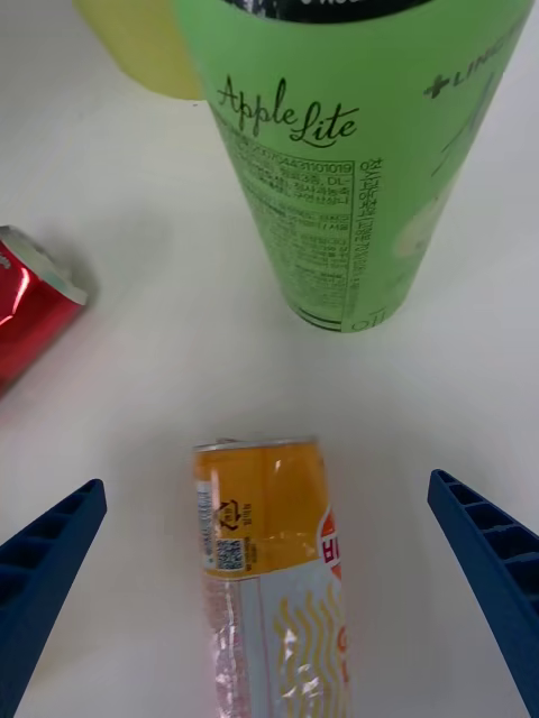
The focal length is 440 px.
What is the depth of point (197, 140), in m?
0.248
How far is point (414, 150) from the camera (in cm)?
8.2
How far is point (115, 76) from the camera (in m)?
0.267
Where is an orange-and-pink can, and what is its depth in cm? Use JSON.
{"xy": [270, 573], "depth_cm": 15.2}
